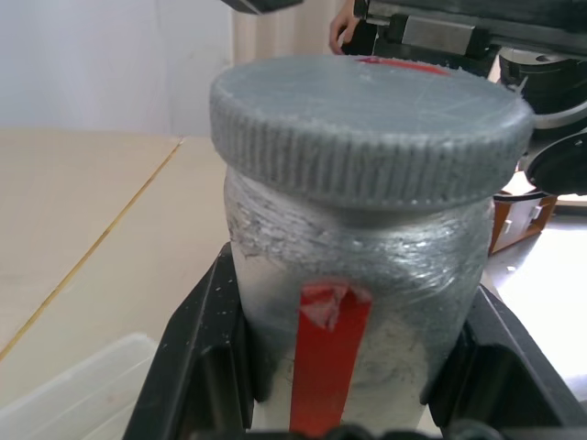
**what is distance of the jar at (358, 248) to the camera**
Its depth is about 53 mm.

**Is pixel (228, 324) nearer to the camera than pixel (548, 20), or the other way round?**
It's pixel (228, 324).

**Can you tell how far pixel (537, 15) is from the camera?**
Roughly 84 mm from the viewpoint.

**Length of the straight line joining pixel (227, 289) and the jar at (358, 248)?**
roughly 29 mm

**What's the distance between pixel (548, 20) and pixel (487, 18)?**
About 13 mm.

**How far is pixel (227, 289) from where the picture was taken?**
It's about 69 mm away.

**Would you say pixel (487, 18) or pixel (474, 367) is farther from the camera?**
It's pixel (487, 18).

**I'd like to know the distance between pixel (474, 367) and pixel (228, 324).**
It's about 43 mm.

